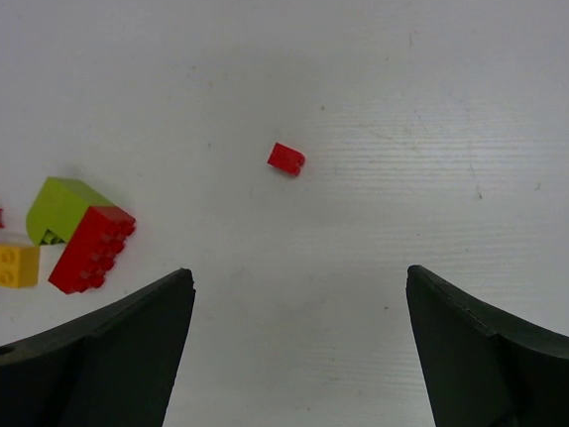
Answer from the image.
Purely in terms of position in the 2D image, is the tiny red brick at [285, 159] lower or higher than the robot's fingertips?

higher

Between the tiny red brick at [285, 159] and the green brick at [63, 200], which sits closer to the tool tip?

tiny red brick

